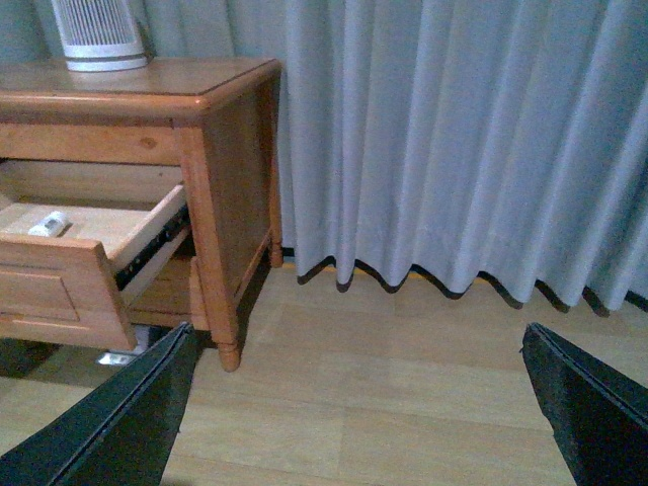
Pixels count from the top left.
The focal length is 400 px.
point (60,197) z distance from camera: 25.7 inches.
point-to-point distance point (253,378)–point (612,397): 29.5 inches.
point (60,197) to point (381,178) dist: 23.7 inches.
